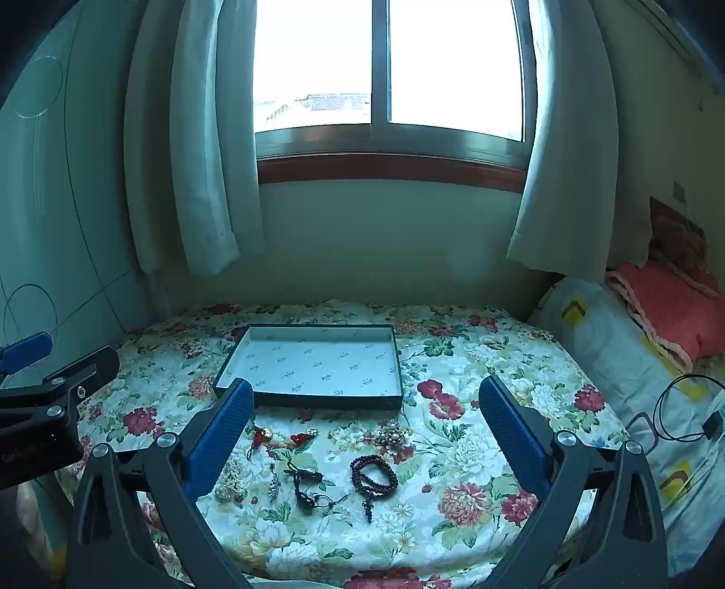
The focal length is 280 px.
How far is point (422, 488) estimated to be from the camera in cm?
30.1

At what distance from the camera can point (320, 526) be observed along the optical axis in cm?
25.3

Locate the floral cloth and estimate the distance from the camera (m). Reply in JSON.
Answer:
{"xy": [490, 499], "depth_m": 0.271}

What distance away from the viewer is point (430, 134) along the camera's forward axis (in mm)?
715

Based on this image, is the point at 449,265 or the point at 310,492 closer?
the point at 310,492

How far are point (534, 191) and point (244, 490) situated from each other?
805 millimetres

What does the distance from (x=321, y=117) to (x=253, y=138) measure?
27.3cm

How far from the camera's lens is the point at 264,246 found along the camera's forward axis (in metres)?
0.762

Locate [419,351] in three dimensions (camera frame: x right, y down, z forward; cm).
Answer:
(11.3, 10.0, 56.9)

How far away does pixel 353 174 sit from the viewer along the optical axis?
0.678 meters

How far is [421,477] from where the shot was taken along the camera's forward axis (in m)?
0.318

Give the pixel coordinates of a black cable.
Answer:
(680, 412)

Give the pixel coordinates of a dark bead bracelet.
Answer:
(374,476)

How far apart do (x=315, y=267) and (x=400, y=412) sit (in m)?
0.508

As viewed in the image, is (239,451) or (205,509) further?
(239,451)

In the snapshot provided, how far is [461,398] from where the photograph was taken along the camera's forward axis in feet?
1.456

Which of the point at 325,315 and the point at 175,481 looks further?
the point at 325,315

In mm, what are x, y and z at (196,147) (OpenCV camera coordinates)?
(-372, -343, 458)

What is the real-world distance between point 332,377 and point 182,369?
33.5 centimetres

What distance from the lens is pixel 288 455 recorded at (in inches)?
13.68
